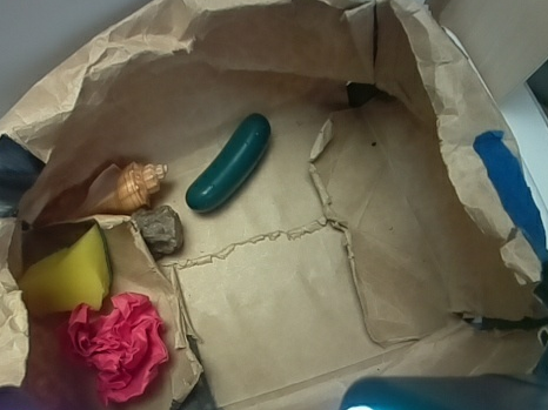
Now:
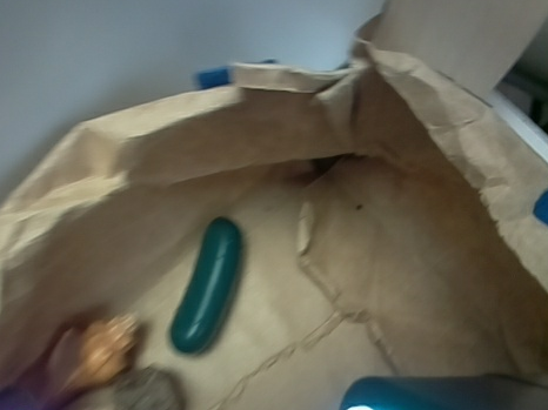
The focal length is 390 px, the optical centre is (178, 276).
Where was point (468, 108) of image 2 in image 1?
[447, 52]
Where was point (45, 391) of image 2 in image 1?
[81, 207]
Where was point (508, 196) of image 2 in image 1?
[455, 124]
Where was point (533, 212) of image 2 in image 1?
[473, 144]
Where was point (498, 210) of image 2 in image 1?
[443, 132]
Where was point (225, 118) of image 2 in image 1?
[280, 18]
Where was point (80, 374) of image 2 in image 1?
[111, 198]
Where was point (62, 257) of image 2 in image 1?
[126, 101]
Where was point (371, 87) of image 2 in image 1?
[388, 21]
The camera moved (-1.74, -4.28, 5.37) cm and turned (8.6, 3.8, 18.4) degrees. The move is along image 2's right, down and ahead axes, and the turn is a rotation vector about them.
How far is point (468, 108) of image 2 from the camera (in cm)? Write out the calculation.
In image 1: (447, 52)
Lens distortion: too large to triangulate
Depth by eye ~ 10.2 cm
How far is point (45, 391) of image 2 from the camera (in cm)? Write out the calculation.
In image 1: (81, 207)
Lens distortion: small
With the camera's turn undone = (81, 207) rotated by (-8.6, -3.8, -18.4) degrees = (47, 303)
Parallax in y = 303 - 391 = -88 px
Pixels from centre = 303 - 276 = 27 px
Depth = (focal length * move down - pixels from centre * move ahead) / parallax = (390 * (-4.28) - 27 * 5.37) / (-88) = (-1669.2 - 144.99) / (-88) = -1814.19 / (-88) = 20.6 cm
